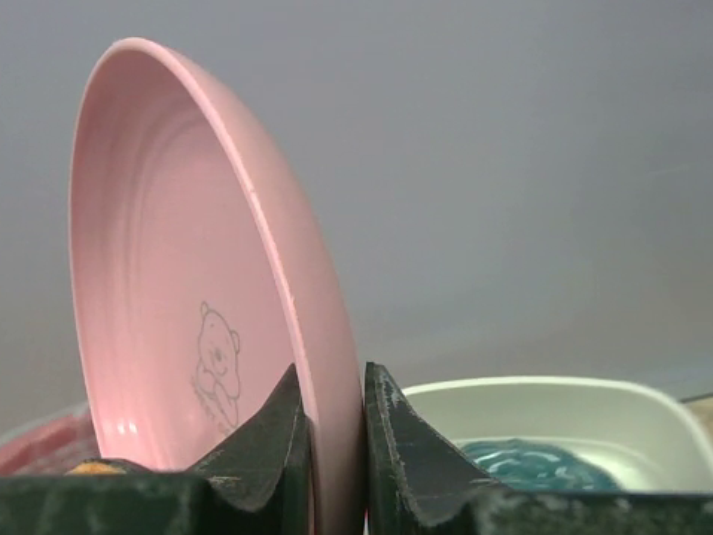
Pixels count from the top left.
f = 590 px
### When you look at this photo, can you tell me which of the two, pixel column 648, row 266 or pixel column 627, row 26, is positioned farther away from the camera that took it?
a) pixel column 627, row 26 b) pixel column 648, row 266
b

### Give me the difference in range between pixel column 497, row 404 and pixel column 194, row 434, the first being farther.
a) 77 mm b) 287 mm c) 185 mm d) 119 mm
b

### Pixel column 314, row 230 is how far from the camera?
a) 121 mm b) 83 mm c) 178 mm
a

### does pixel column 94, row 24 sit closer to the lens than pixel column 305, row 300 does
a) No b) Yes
a

